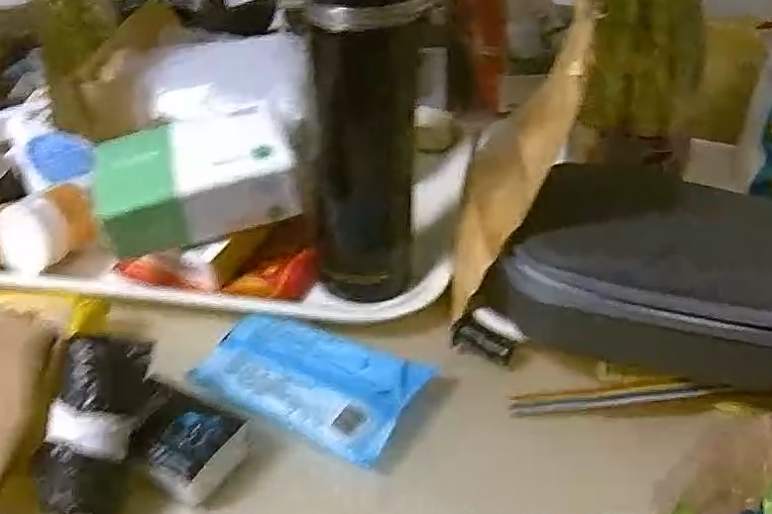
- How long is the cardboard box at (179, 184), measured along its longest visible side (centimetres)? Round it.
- 13 centimetres
